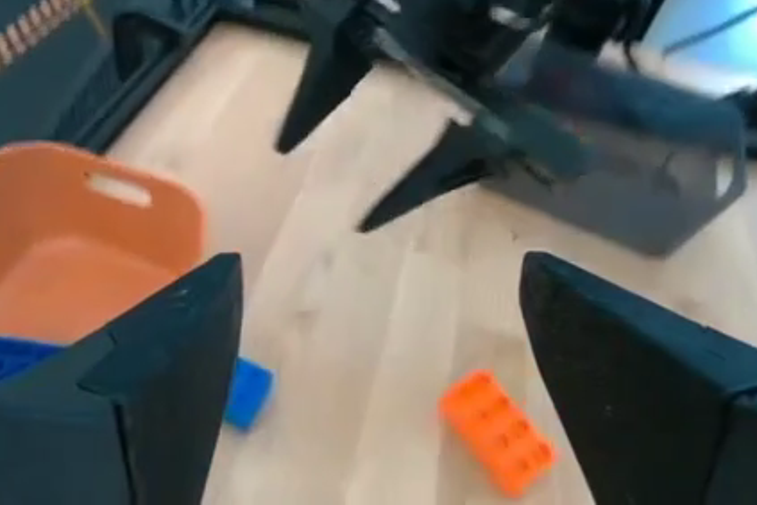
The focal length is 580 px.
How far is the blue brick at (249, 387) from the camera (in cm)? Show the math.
Physical size ~ 3.4 cm
Endpoints: (236, 427), (257, 366)
Size in the image = sqrt((257 - 236)**2 + (427 - 366)**2) = 65 px
Depth = focal length * physical size / size in the image = 580 * 3.4 / 65 = 30.3 cm
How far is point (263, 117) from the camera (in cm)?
52.6
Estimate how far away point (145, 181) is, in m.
0.356
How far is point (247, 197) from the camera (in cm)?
45.5
